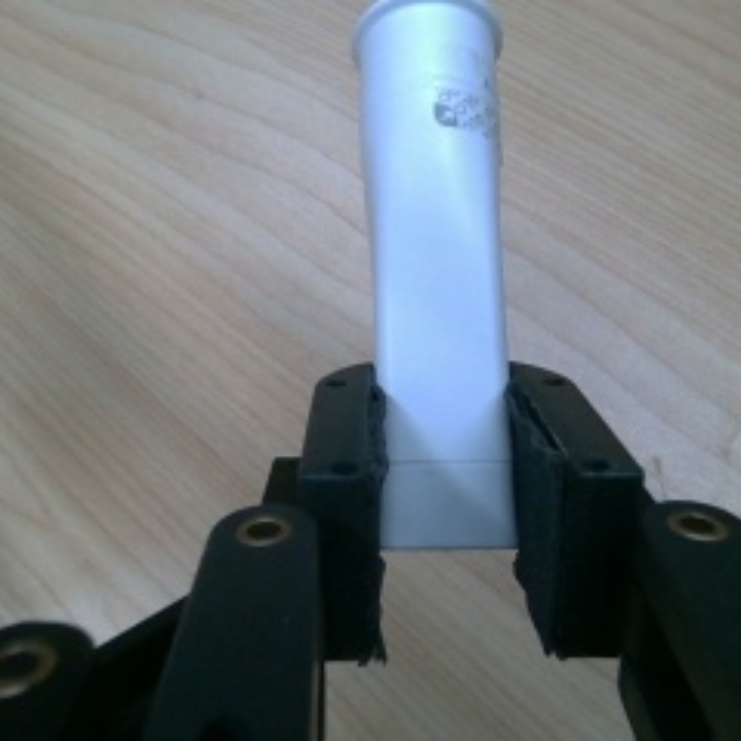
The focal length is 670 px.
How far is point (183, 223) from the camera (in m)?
0.186
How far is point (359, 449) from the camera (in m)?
0.079
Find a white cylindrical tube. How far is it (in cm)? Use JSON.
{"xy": [424, 38], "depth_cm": 11.5}
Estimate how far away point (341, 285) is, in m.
0.178
